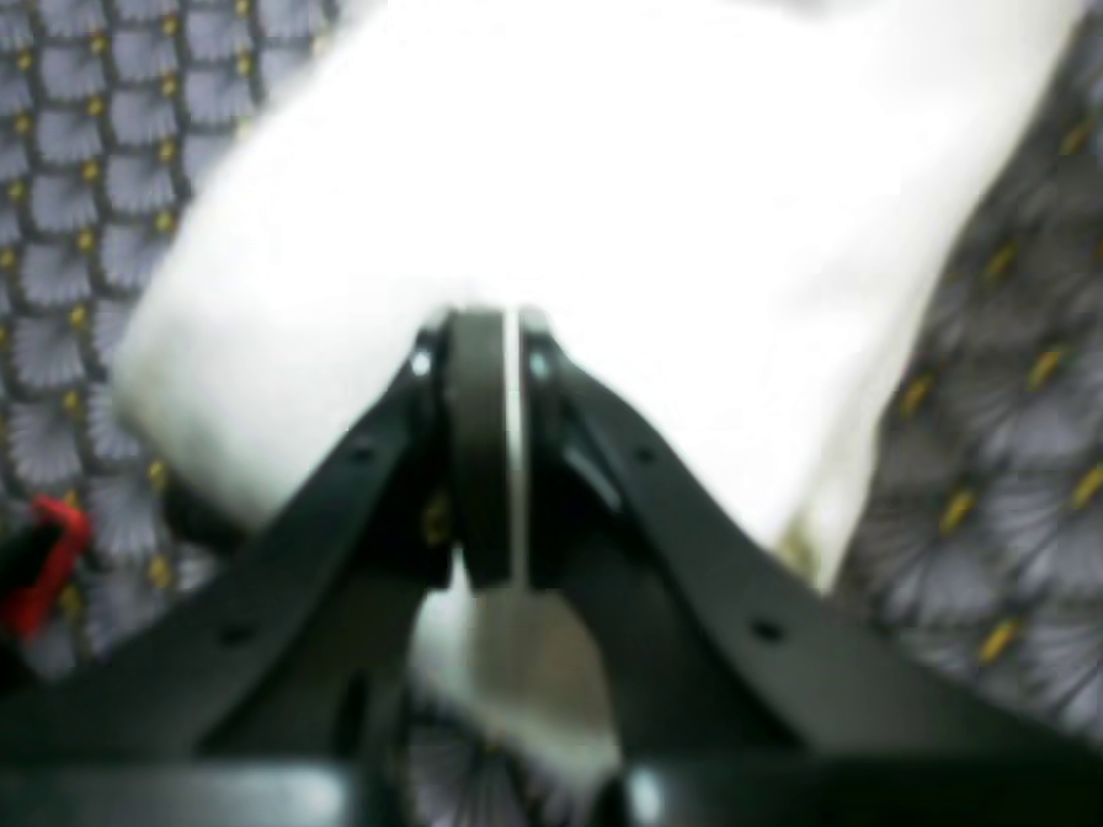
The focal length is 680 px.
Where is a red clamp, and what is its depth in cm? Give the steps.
Pixel: (27, 606)
Endpoints: (23, 639), (67, 504)
Apparent size = sqrt((67 - 23)^2 + (639 - 504)^2) = 142 px
Real size: about 3.8 cm
Depth = focal length * real size / apparent size = 680 * 3.8 / 142 = 18.2 cm
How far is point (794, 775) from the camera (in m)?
0.038
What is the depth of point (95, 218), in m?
0.218
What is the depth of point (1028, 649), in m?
0.144
